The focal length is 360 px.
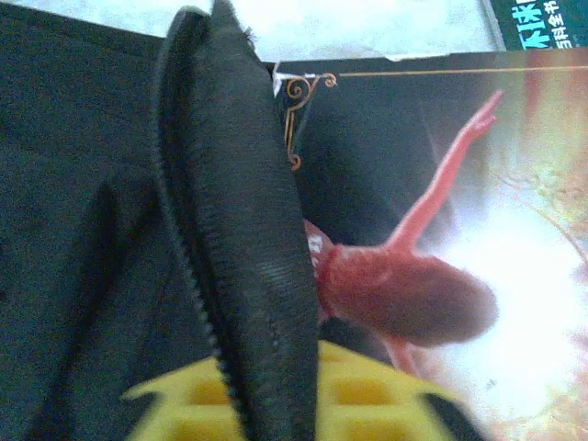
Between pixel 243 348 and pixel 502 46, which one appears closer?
pixel 243 348

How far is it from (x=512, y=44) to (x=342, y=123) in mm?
295

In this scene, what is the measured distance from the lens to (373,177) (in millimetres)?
114

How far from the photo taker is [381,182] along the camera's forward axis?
114mm

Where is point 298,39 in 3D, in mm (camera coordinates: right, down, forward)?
(9, -167, 326)

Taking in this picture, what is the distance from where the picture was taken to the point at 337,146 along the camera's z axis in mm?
118

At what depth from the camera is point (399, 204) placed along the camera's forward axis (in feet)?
0.365

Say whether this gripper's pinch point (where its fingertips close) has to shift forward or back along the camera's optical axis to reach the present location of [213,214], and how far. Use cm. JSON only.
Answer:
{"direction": "back", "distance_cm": 2.3}

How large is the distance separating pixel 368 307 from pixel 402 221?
0.092 feet

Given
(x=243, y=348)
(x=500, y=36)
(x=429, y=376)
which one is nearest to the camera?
(x=243, y=348)

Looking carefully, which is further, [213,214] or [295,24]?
[295,24]

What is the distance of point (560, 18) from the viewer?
1.045 feet

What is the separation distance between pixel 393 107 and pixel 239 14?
0.909 ft

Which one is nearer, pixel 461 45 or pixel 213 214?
pixel 213 214

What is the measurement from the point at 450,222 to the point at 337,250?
3.5cm

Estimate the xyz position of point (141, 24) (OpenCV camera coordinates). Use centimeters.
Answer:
(-13.6, -18.4, 33.0)

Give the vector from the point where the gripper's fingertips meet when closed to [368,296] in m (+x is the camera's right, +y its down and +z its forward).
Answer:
(0.024, -0.012, 0.016)

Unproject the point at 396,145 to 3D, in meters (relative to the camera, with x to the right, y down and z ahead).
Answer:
(0.034, -0.025, 0.114)

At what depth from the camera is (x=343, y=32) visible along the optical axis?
327mm

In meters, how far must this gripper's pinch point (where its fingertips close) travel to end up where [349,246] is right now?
0.038

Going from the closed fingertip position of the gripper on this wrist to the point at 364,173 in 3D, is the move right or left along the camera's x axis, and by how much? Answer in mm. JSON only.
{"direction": "right", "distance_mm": 23}

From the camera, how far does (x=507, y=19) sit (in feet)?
1.049

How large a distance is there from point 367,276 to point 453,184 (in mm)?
38

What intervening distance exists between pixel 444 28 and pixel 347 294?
1.047 feet

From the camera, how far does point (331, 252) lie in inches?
4.48

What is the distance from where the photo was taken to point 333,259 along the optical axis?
0.371 ft

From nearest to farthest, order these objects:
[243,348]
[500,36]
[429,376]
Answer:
[243,348] < [429,376] < [500,36]
